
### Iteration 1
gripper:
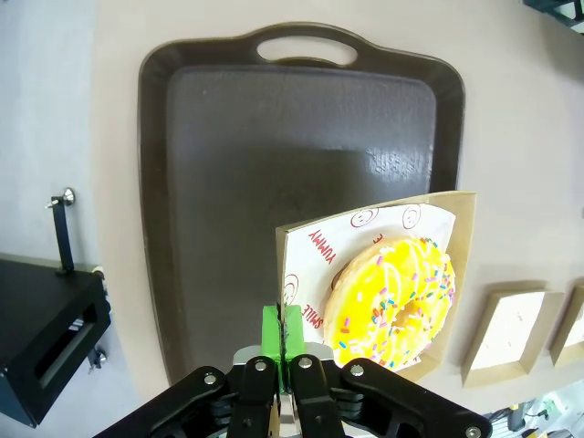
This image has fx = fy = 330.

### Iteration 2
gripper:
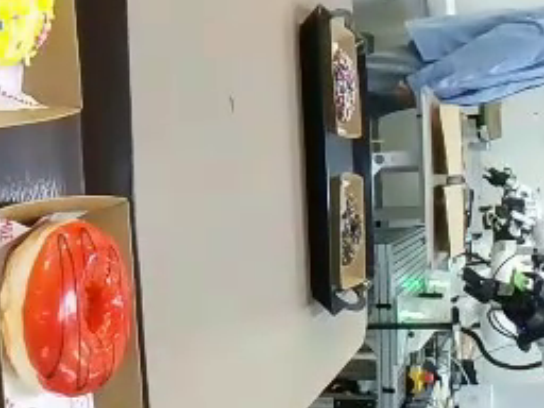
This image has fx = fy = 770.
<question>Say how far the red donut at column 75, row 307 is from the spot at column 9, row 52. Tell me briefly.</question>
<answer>roughly 13.1 centimeters</answer>
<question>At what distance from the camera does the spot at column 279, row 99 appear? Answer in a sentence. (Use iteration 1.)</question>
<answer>It's about 27.8 centimeters away.</answer>
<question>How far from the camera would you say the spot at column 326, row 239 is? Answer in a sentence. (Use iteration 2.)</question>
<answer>I'd estimate 91.7 centimeters.</answer>
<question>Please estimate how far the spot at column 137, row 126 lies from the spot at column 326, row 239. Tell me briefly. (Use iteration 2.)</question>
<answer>About 42.6 centimeters apart.</answer>
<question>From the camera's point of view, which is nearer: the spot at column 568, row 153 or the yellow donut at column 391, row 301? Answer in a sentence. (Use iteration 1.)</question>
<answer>It looks like the yellow donut at column 391, row 301 is nearer.</answer>
